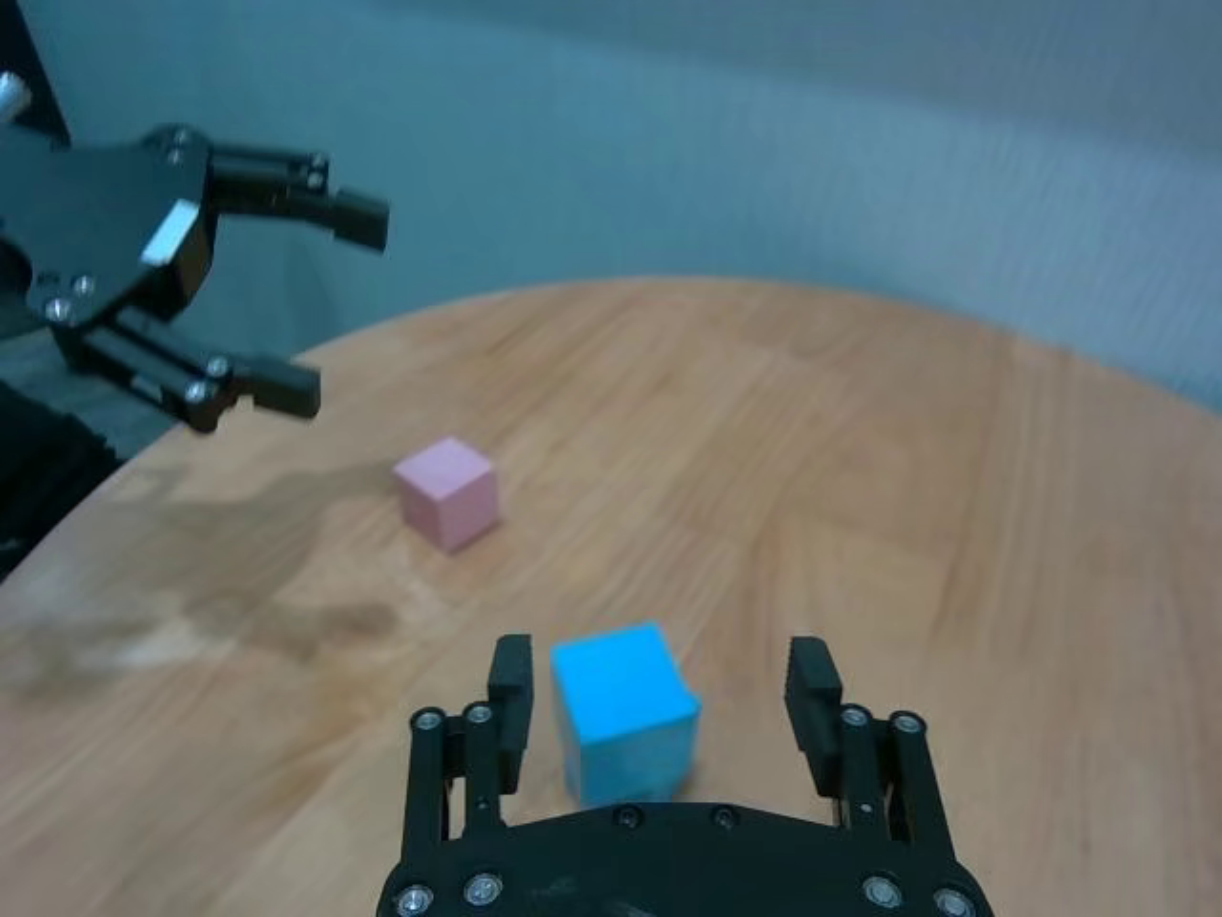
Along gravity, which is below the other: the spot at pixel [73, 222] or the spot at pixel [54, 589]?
the spot at pixel [54, 589]
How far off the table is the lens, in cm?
22.0 centimetres
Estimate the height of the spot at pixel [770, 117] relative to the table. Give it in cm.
9.4 centimetres
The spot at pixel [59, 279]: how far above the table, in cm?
13.2 centimetres
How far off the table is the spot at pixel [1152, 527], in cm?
0.0 centimetres
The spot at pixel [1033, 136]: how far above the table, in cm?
11.4 centimetres
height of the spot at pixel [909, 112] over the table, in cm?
11.4 centimetres
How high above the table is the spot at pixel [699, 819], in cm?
10.9 centimetres
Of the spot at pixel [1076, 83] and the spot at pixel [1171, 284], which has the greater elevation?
the spot at pixel [1076, 83]
